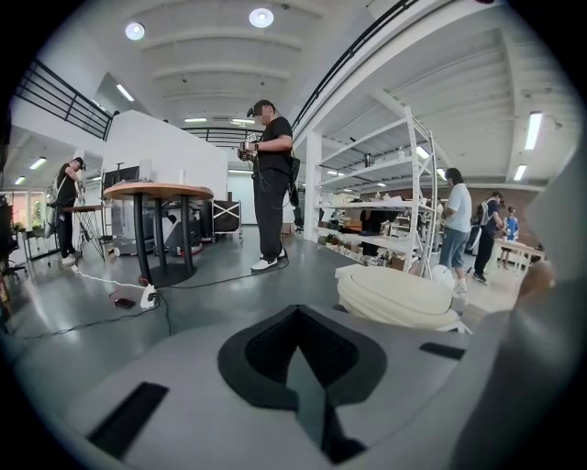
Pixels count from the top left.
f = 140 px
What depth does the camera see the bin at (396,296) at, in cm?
22.2 centimeters
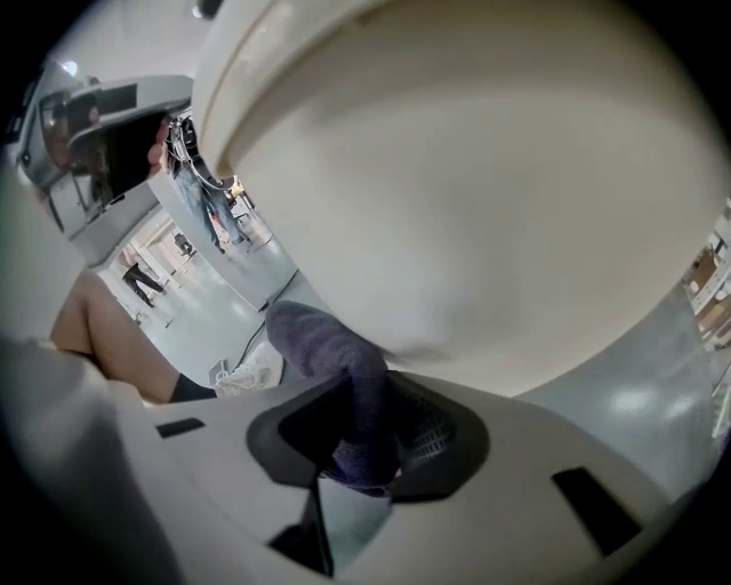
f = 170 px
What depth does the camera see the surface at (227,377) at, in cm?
28.5 centimeters
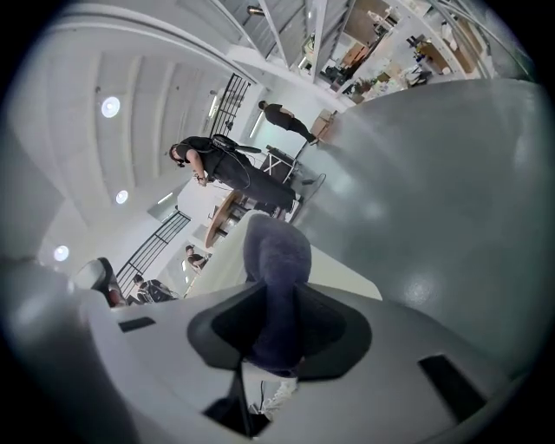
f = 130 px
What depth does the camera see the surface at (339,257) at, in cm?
52.3 centimeters
